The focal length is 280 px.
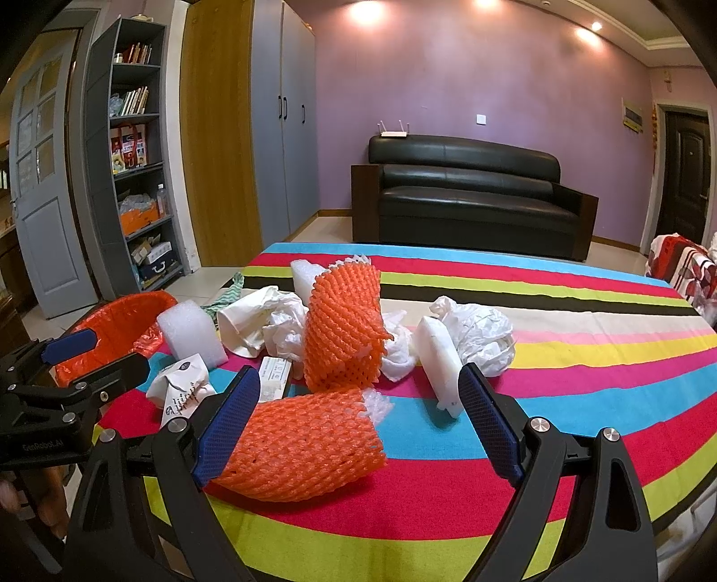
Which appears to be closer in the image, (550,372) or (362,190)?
(550,372)

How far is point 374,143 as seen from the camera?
2.041m

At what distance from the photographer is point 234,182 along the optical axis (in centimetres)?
133.3

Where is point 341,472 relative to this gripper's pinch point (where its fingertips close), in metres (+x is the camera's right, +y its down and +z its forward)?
(-0.013, 0.075, 0.021)

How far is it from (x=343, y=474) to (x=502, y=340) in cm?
19.2

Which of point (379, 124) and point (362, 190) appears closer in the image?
point (362, 190)

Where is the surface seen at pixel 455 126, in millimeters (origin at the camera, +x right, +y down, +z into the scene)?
(828, -1477, 1999)

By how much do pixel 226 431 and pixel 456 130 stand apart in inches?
102.27

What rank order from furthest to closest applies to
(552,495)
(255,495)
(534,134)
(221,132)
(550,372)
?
(534,134) → (221,132) → (550,372) → (255,495) → (552,495)

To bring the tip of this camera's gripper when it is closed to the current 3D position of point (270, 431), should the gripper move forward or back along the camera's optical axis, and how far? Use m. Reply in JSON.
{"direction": "forward", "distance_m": 0.028}

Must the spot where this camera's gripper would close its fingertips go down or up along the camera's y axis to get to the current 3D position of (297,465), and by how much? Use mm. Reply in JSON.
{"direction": "down", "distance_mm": 67}

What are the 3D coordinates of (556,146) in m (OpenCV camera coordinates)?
(1.857, -1.423, 1.854)

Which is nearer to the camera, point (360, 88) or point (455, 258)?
point (455, 258)

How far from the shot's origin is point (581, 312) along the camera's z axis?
0.349 metres

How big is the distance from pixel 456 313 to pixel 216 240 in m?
1.635

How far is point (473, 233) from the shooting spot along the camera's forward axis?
1.710m

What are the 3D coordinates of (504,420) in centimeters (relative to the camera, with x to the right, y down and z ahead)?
(4.4, 3.9, 7.2)

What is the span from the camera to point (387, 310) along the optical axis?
0.365 meters

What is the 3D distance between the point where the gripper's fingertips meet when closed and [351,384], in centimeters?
8.0

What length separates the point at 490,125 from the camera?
1927 mm

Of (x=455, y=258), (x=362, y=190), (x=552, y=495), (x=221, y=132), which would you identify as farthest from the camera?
(x=362, y=190)

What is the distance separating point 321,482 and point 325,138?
2.601m

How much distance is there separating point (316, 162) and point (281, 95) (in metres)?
0.908

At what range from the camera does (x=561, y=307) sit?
362 millimetres

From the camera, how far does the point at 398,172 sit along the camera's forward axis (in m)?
1.943

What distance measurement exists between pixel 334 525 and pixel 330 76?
9.112ft

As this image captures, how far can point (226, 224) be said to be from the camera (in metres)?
1.463
